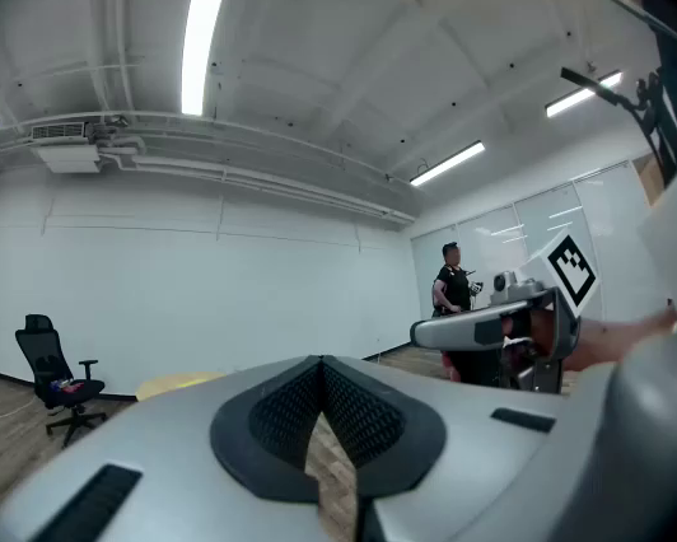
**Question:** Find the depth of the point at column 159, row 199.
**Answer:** 1.85 m

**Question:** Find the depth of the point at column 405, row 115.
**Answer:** 2.50 m

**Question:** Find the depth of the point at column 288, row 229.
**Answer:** 2.91 m

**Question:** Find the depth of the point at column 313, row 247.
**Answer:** 3.12 m

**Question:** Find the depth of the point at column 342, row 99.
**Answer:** 2.09 m

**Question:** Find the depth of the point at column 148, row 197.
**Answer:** 1.75 m

